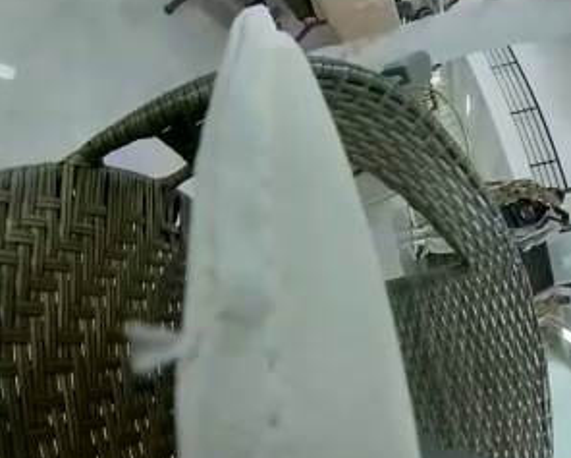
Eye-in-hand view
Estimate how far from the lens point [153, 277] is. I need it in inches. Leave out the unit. 7.3
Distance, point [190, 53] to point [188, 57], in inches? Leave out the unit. 0.9
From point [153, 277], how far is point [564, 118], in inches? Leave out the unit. 277.7
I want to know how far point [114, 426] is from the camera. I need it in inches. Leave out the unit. 5.1
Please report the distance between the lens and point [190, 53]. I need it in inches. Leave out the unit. 34.9
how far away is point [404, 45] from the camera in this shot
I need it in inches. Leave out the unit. 53.8
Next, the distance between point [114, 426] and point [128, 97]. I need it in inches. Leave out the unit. 27.9
